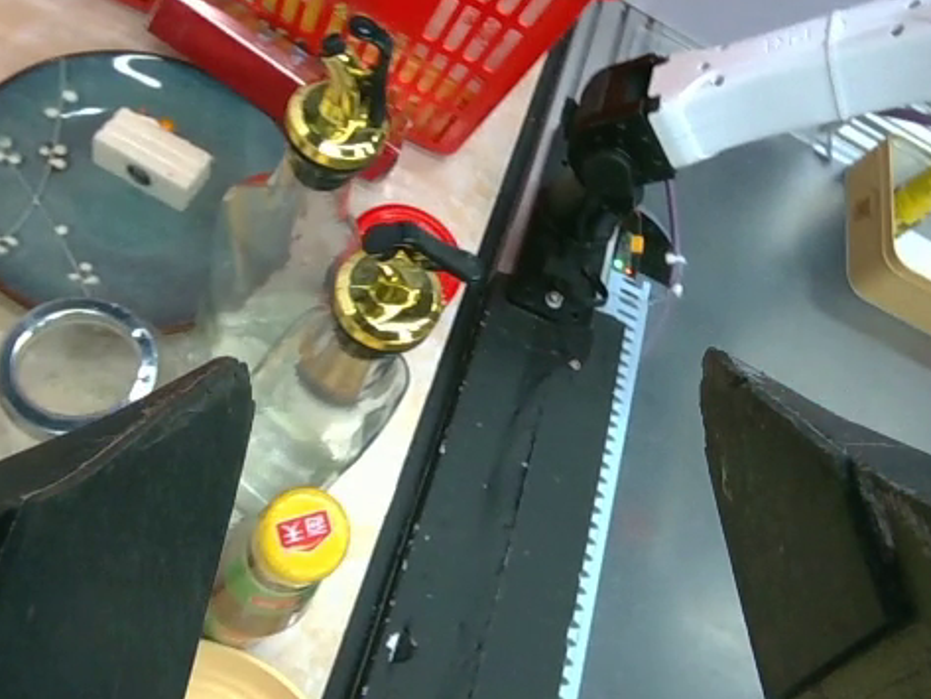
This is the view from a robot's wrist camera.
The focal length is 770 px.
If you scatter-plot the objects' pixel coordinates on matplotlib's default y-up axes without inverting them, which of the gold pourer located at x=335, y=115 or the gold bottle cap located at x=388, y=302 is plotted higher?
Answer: the gold bottle cap
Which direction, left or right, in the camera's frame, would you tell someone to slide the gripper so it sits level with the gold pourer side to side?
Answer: left
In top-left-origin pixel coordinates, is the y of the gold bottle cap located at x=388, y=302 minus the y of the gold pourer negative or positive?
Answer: positive
